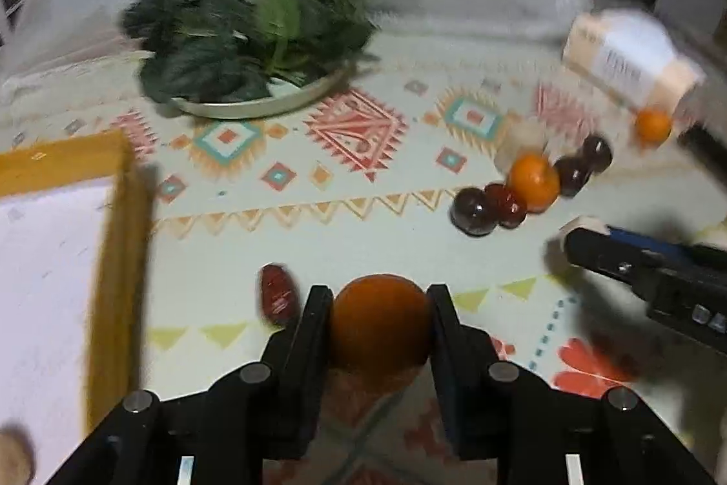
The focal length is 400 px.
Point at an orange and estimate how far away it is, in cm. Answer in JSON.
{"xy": [381, 328], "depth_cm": 10.4}
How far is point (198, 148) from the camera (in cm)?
25.3
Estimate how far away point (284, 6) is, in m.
0.267
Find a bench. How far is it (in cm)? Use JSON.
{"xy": [254, 221], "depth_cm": 21.7}
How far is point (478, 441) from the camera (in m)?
0.067
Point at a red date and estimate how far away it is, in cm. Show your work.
Position in the image: (280, 297)
Edge pixels: (257, 297), (299, 294)
Size in pixels = sqrt((299 - 257)**2 + (297 - 294)**2) = 42 px
Actual size ~ 1.9 cm
Distance = focal length * actual size / size in pixels = 400 * 1.9 / 42 = 18.1 cm
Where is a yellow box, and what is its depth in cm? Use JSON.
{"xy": [115, 260], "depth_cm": 15.7}
